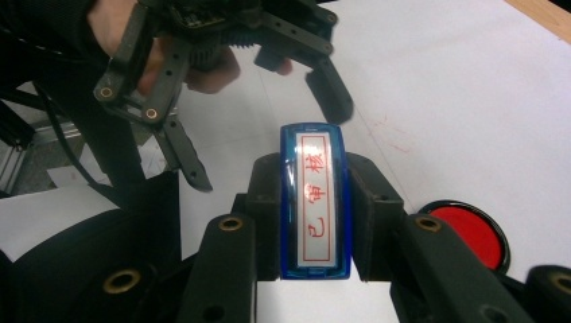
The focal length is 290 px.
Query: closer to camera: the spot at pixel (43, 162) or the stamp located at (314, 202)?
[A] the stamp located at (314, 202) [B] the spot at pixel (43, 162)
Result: A
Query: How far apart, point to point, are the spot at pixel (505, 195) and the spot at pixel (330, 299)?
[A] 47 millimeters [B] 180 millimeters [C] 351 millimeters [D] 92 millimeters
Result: B
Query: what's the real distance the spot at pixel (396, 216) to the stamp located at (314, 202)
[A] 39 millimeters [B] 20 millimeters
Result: B
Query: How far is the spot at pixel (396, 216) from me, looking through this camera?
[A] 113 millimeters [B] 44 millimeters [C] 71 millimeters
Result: C
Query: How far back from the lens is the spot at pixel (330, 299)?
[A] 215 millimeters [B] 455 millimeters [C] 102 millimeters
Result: A
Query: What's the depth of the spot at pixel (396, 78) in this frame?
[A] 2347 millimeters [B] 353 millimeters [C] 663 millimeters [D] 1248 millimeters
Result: B
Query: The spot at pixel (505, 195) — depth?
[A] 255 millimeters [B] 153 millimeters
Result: A
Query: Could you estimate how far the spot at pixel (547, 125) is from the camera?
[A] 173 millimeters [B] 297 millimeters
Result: B
